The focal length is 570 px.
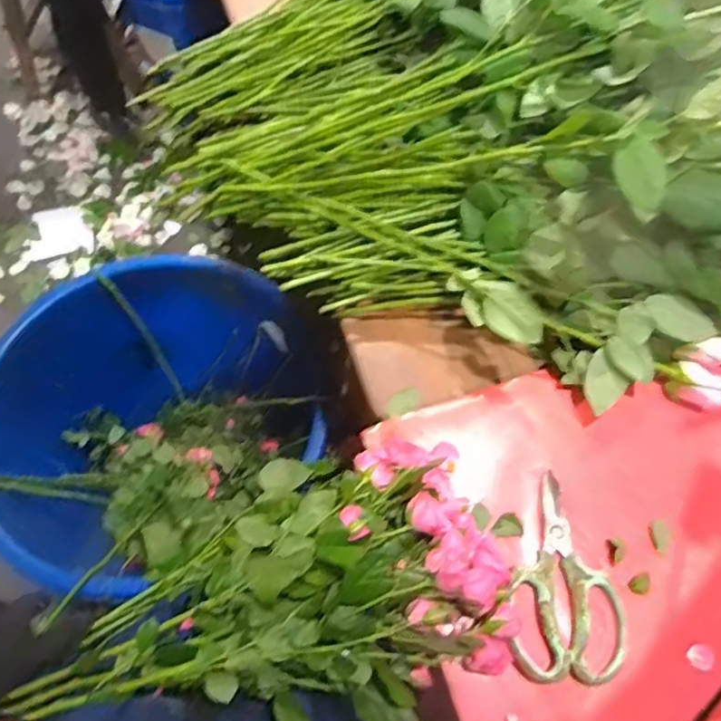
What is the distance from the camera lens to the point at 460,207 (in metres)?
0.549

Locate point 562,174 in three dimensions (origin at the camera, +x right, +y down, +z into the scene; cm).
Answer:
(17.8, -16.4, 50.5)

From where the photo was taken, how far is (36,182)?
175.4 cm

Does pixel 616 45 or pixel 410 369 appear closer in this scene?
pixel 616 45

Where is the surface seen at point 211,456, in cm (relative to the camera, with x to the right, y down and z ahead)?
(-27.5, 17.8, 105.3)

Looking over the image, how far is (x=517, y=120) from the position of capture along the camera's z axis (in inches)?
19.78

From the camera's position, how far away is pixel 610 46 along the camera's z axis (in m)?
0.467

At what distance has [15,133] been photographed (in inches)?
74.08

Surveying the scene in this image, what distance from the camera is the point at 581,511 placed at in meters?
0.489

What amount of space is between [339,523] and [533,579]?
162 mm

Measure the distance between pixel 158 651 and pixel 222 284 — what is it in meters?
0.629

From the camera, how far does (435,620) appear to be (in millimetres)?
414

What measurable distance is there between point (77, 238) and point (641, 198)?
1.591 m

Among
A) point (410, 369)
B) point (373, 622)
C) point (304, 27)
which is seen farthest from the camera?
point (304, 27)

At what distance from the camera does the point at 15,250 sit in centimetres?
162.5

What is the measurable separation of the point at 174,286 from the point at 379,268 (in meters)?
0.513

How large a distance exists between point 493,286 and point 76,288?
677 millimetres

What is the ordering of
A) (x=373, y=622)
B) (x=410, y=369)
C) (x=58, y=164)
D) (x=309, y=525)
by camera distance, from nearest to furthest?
(x=373, y=622), (x=309, y=525), (x=410, y=369), (x=58, y=164)

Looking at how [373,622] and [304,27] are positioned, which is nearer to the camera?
[373,622]

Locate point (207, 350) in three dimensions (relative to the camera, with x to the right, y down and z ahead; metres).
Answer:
(-0.283, -0.019, 1.064)

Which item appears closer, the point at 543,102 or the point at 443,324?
the point at 543,102

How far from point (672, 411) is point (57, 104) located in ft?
6.804

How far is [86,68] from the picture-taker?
6.309 feet
